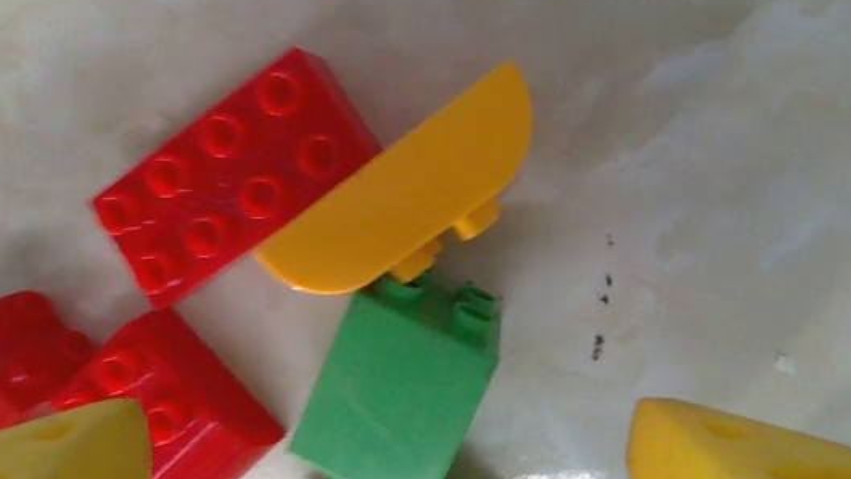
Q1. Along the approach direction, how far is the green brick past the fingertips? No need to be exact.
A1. 3 cm.

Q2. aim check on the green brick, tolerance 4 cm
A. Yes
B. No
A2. A

